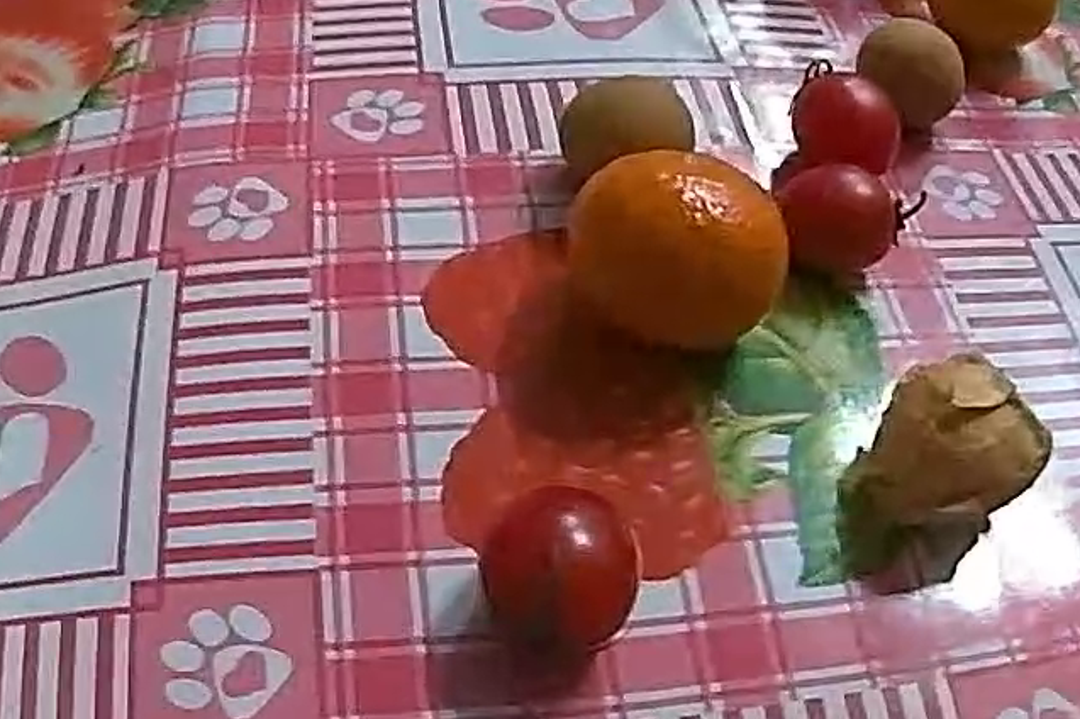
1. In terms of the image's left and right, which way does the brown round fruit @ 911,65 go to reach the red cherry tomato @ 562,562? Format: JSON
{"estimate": "left"}
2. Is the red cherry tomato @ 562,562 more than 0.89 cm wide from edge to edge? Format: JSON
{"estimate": true}
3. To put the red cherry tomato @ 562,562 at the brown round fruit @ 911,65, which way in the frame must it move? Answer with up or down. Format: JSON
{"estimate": "up"}
